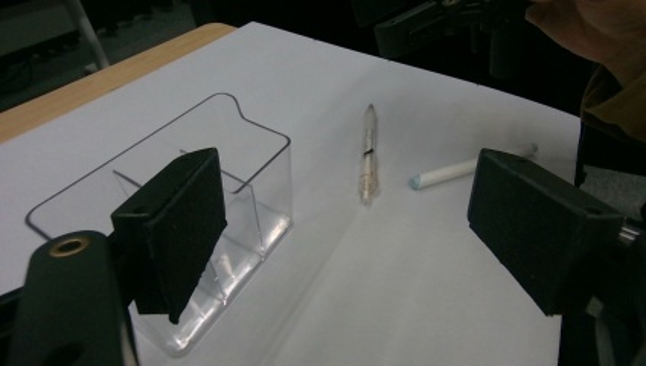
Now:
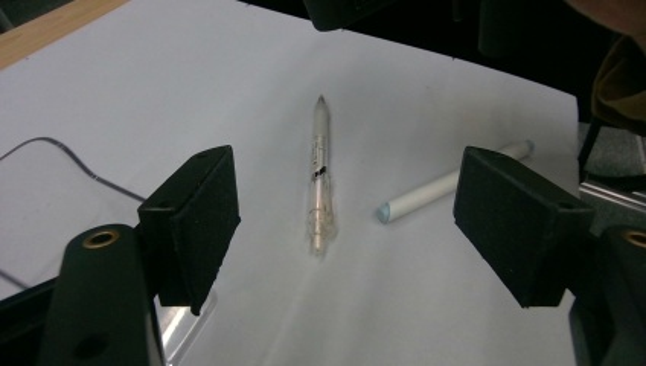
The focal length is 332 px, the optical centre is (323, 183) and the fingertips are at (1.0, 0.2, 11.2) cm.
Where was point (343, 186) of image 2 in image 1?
[385, 163]
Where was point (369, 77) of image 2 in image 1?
[409, 93]
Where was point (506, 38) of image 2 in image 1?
[510, 61]
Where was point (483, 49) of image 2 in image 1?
[494, 73]
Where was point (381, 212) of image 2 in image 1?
[413, 181]
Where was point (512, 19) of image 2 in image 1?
[514, 48]
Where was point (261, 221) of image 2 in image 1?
[324, 181]
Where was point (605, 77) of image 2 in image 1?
[590, 95]
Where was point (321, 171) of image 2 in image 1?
[370, 151]
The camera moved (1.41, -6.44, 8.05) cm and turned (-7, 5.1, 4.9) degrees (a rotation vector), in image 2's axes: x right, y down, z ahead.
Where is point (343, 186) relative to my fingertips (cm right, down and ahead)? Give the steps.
In image 1: (385, 163)
Lens distortion: small
Corrected for the turn = (385, 163) rotated by (7, -5.1, -4.9) degrees = (352, 118)
Disparity in y = 118 − 186 = -68 px
Pixels from centre = 118 − 183 = -65 px
Depth = (focal length × move down − pixels from centre × move ahead) ÷ disparity = (332 × (-6.44) − (-65) × 8.05) ÷ (-68) = (-2138.08 − (-523.25)) ÷ (-68) = -1614.83 ÷ (-68) = 23.7 cm
Right of the camera = (x − centre x) × depth ÷ focal length = (343 − 323) × 23.7 ÷ 332 = 1.4 cm
Down from the camera = (y − centre y) × depth ÷ focal length = (186 − 183) × 23.7 ÷ 332 = 0.2 cm
Offset = (right, down, depth) − fingertips = (1.4, 0.2, 23.7) − (1.0, 0.2, 11.2) = (0.4, 0.0, 12.5) cm
Is that point where the fingertips would close? no
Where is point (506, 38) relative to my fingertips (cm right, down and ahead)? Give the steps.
In image 1: (510, 61)
Lens distortion: small
Corrected for the turn = (510, 61) rotated by (7, -5.1, -4.9) degrees = (469, 4)
Disparity in x = 469 − 506 = -37 px
Pixels from centre = 469 − 323 = 146 px
Depth = (focal length × move right − pixels from centre × move ahead) ÷ disparity = (332 × 1.41 − 146 × 8.05) ÷ (-37) = (468.12 − 1175.3) ÷ (-37) = -707.18 ÷ (-37) = 19.1 cm
Right of the camera = (x − centre x) × depth ÷ focal length = (506 − 323) × 19.1 ÷ 332 = 10.5 cm
Down from the camera = (y − centre y) × depth ÷ focal length = (38 − 183) × 19.1 ÷ 332 = -8.3 cm
Offset = (right, down, depth) − fingertips = (10.5, -8.3, 19.1) − (1.0, 0.2, 11.2) = (9.5, -8.5, 7.9) cm
Is that point where the fingertips would close? no
